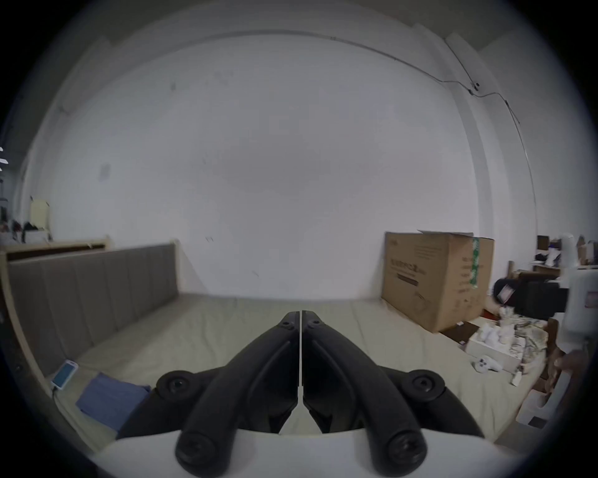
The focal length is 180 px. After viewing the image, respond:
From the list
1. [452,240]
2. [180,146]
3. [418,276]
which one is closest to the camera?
[452,240]

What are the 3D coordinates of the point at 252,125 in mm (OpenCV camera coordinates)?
(-341, -841, 1096)

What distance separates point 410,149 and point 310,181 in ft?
3.14

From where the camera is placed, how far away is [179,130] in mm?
1041

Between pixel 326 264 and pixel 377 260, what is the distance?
1.300 feet

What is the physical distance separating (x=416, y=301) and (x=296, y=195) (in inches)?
39.02

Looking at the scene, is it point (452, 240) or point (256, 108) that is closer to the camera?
point (452, 240)

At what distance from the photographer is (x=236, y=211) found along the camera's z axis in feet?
3.69

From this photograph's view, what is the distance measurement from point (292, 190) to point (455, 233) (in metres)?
0.98

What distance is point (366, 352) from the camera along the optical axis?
57.5 cm

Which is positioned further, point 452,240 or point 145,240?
point 145,240

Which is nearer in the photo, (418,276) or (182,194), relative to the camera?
(418,276)

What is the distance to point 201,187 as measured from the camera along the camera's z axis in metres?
1.09

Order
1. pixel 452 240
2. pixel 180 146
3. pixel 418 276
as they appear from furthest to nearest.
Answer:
pixel 180 146 > pixel 418 276 > pixel 452 240

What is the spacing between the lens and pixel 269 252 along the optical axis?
3.791 ft

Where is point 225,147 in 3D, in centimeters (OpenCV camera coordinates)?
(-53.3, -66.7, 109.0)

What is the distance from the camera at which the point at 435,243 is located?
2.368 feet

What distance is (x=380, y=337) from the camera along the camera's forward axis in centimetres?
67.1

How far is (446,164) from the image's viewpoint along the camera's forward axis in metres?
1.23

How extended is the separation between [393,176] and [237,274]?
136.3 cm

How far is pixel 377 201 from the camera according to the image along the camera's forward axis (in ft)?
3.94

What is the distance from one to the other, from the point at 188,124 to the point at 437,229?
226.7cm

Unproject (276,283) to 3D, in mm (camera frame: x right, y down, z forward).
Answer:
(-152, 295, 1167)
